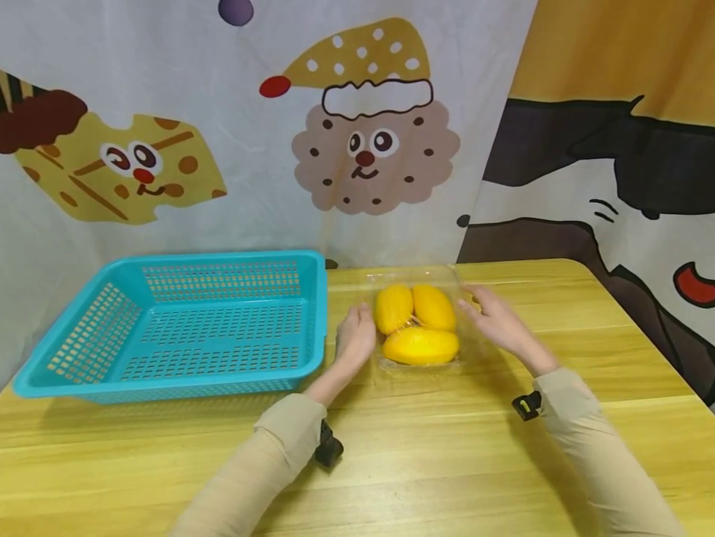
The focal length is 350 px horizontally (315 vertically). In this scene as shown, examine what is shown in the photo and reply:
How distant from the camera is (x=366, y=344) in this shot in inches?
17.92

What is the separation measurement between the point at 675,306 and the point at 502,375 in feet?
1.02

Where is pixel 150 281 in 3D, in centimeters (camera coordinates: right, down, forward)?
(-34.7, 2.4, 61.2)

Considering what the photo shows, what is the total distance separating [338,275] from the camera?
708mm

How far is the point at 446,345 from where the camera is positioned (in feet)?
1.71

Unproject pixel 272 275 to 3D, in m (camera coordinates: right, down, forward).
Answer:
(-0.149, 0.014, 0.625)

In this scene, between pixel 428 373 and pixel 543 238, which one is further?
pixel 543 238

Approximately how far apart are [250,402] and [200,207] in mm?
349

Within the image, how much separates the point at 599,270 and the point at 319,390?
0.63m

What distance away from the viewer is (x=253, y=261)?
61.0cm

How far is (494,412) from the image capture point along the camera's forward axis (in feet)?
1.57

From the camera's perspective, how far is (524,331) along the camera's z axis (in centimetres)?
41.8

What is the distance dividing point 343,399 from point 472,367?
0.20 m

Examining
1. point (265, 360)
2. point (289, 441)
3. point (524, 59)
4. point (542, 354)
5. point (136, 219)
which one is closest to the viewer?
point (289, 441)

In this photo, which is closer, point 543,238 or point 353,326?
point 353,326

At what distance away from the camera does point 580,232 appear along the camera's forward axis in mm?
706

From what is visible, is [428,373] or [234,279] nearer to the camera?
[428,373]

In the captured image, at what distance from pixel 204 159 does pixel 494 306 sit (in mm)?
476

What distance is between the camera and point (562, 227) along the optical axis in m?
0.70

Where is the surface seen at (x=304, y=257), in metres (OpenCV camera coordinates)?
(-0.089, -0.020, 0.603)

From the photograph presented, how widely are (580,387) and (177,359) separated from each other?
1.804 ft

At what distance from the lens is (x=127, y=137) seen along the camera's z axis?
1.640 ft

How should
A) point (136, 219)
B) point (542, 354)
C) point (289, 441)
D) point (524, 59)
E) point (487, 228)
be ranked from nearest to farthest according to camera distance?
point (289, 441), point (542, 354), point (524, 59), point (136, 219), point (487, 228)
